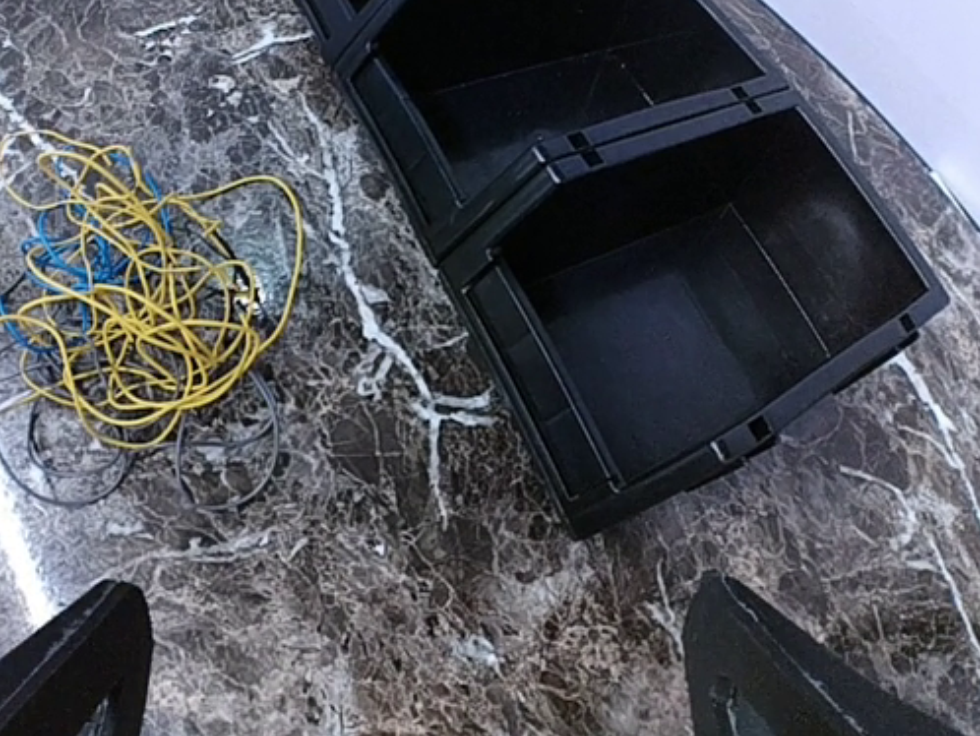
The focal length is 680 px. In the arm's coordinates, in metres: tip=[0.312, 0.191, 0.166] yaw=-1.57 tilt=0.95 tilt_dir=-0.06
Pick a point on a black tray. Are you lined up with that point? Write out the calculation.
Black tray: at (693, 278)
Going straight down, the gripper lands at: (385, 627)
Gap right in the image ≈ 0.146 m
Gap up in the image ≈ 0.151 m
Image right, in the arm's axes = (cos(yaw), sin(yaw)) = (cos(-1.57), sin(-1.57)) = (0.001, -1.000)
Image up, in the arm's axes = (-sin(yaw), cos(yaw)) = (1.000, 0.001)
Move = gap right · image right + gap up · image up = 0.146 · (0.001, -1.000) + 0.151 · (1.000, 0.001) = (0.151, -0.146) m
New position = tip + move = (0.312, 0.191) + (0.151, -0.146) = (0.463, 0.045) m
Length of the move = √(0.151² + (-0.146)²) = 0.210 m
Lined up (within 0.02 m)? 0.210 ≥ 0.02, so no
